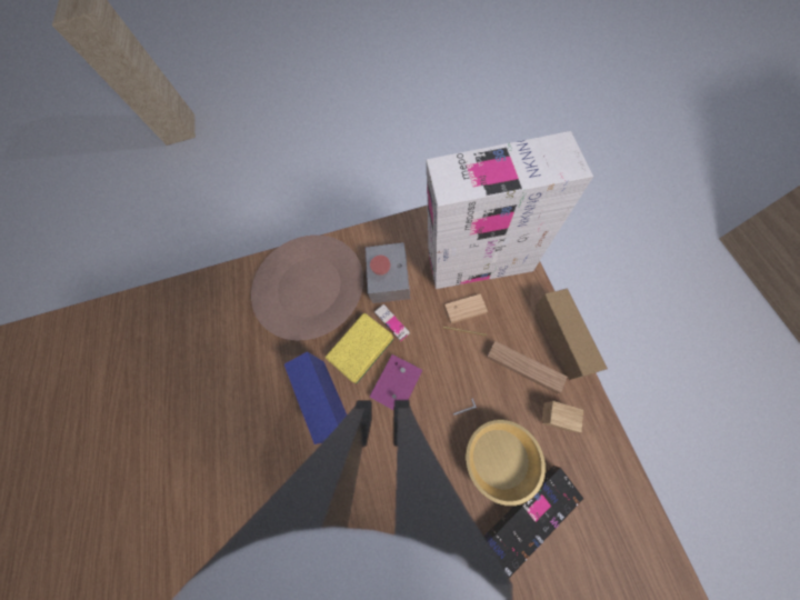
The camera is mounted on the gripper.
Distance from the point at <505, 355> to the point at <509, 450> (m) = 0.131
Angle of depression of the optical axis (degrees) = 68
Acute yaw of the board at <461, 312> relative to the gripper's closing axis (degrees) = 14
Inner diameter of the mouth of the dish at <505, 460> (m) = 0.091
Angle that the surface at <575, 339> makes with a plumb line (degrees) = 89
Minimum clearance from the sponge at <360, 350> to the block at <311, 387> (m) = 0.009
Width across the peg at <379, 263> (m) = 0.033
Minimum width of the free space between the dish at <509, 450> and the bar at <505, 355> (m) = 0.072
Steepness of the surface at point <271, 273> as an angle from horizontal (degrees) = 14
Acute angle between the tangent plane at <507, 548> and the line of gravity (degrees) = 61
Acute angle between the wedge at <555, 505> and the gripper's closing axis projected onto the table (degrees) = 39
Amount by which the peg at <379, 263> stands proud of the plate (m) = 0.008
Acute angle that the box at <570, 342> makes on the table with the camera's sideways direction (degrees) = 76
